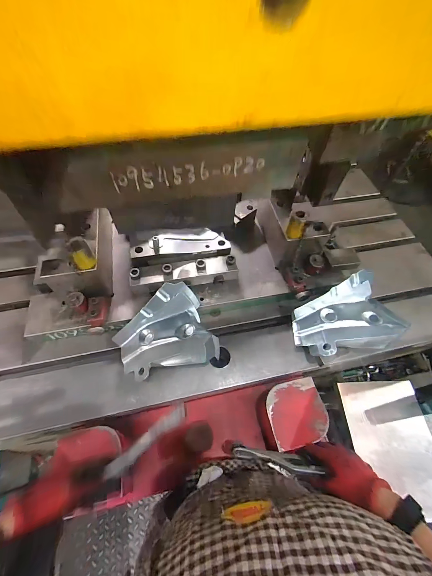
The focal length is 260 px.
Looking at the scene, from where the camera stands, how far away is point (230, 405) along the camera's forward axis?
572mm

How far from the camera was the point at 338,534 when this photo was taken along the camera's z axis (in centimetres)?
21.4

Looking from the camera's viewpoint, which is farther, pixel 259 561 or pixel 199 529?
pixel 199 529

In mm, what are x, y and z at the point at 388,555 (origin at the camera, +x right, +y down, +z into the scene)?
(135, 209, 202)

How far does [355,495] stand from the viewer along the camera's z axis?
399mm

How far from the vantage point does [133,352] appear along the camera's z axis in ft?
1.808

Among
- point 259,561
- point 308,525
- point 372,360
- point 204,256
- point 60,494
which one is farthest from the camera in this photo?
point 372,360

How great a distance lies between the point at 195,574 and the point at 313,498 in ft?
0.428

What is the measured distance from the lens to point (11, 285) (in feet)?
2.397

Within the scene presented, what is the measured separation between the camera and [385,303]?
0.801 meters

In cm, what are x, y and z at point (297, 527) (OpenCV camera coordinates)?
(6.9, 20.4, 21.9)

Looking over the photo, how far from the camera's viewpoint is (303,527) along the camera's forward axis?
0.219 metres

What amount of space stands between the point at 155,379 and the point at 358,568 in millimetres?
443

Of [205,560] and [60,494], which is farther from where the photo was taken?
[60,494]

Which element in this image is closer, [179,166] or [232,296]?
[179,166]

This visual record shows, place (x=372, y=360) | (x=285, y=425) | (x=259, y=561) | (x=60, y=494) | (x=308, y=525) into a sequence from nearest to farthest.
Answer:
(x=259, y=561), (x=308, y=525), (x=60, y=494), (x=285, y=425), (x=372, y=360)

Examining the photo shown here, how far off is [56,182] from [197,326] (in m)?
0.355

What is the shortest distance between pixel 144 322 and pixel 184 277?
0.143 m

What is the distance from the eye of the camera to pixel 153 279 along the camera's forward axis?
60.9 cm

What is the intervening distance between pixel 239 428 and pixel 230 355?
0.157 meters

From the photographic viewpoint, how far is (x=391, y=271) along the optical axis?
2.784ft

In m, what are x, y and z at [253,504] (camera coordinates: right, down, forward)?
(0.036, 0.206, 0.245)

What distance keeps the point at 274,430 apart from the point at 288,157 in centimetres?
49.4
